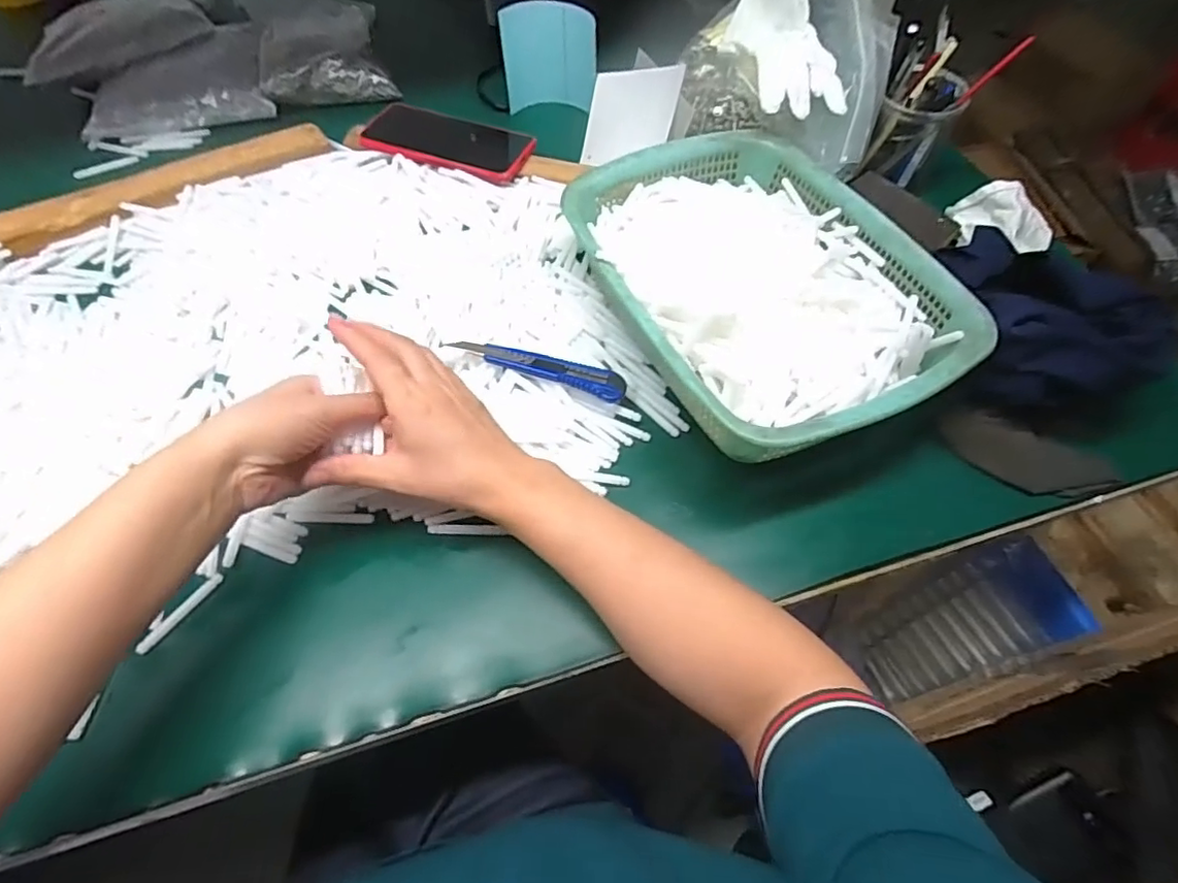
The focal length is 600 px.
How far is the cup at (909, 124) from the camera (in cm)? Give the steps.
Edges: (942, 69), (863, 175)
True size across the view ≈ 12.2 cm
Size in pixels = √((942 − 863)² + (175 − 69)²) = 132 px
Distance = focal length × true size / size in pixels = 600 × 12.2 / 132 = 55.5 cm
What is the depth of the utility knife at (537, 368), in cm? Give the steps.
Edges: (451, 342), (623, 398)
True size across the view ≈ 14.0 cm
Size in pixels = √((623 − 451)² + (398 − 342)²) = 181 px
Distance = focal length × true size / size in pixels = 600 × 14.0 / 181 = 46.4 cm
